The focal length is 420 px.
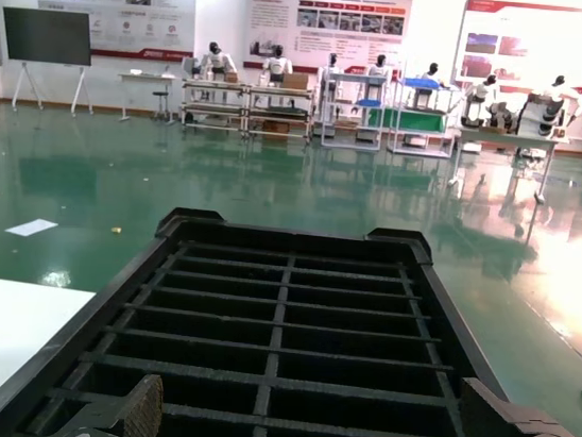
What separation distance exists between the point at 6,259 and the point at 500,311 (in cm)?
270.7

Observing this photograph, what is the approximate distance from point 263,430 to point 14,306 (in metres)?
0.494

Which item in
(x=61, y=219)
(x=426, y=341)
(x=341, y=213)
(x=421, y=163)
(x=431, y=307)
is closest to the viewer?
(x=426, y=341)

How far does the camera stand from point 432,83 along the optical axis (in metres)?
5.925

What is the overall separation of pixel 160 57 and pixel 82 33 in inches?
47.44

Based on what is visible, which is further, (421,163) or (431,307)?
(421,163)

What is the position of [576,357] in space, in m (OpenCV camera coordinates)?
(1.349, 0.658, 1.979)

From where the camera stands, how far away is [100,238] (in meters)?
2.576

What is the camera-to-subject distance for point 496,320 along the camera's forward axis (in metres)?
2.217

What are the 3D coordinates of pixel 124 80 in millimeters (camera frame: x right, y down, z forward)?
(-2735, -2274, 6733)

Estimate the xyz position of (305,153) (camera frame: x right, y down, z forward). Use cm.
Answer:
(18.6, -85.1, 545.2)

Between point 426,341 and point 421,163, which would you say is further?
point 421,163

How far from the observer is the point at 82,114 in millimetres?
6725

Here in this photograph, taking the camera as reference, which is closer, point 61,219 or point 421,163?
point 61,219

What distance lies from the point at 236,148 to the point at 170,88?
214.7cm

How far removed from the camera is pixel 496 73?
6407mm

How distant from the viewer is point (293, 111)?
6144mm

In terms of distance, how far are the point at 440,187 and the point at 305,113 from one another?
2432mm

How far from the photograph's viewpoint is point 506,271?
279.5cm

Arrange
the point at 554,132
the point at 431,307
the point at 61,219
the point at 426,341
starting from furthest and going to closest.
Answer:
the point at 554,132 → the point at 61,219 → the point at 431,307 → the point at 426,341

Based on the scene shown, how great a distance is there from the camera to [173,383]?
1.048 ft

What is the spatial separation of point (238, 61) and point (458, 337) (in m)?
7.002

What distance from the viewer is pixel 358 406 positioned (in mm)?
313
